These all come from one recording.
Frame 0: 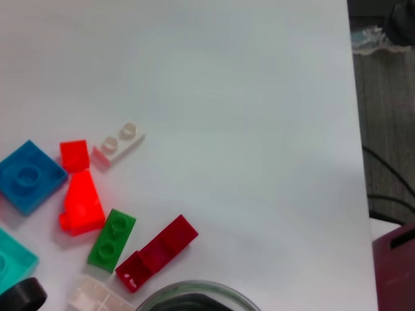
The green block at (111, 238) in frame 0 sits 9.5 inches from the camera.
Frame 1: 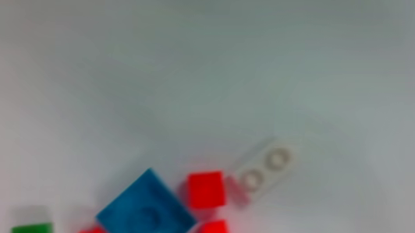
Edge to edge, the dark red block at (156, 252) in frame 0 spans 0.6 inches.
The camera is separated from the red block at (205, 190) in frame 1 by 8.2 inches.
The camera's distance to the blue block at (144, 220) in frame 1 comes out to 8.1 inches.
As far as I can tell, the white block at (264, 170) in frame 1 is 8.5 inches from the camera.
